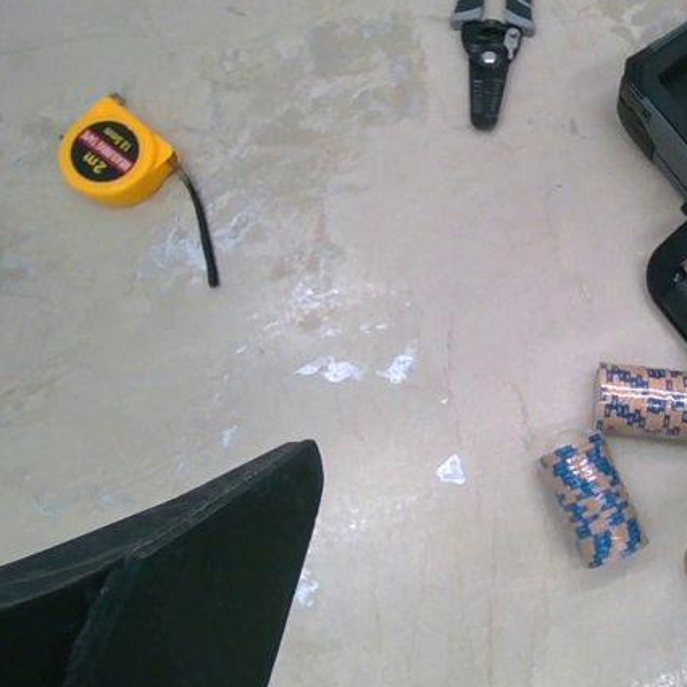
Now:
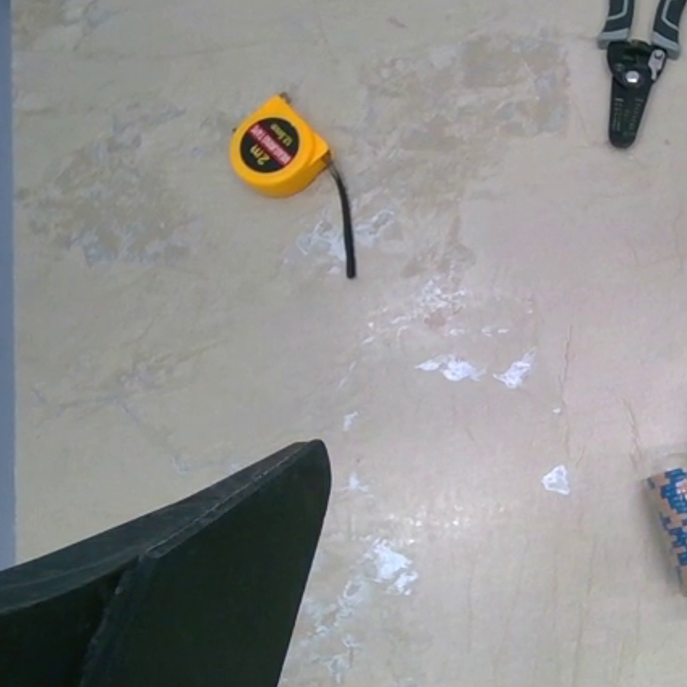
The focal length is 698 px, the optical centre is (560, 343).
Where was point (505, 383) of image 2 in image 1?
[389, 379]
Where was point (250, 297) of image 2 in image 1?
[103, 317]
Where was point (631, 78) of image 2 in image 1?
[488, 58]
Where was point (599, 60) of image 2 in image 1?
[454, 41]
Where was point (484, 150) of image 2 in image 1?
[344, 142]
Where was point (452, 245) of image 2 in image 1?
[320, 243]
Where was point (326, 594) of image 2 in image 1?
hidden
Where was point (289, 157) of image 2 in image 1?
[129, 163]
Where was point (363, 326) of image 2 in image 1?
[233, 336]
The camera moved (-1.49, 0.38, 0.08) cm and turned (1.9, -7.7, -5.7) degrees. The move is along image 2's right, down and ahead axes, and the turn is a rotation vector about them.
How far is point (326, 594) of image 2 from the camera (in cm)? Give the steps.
Match in image 1: hidden, so can't triangulate
Estimated depth ≈ 41.1 cm
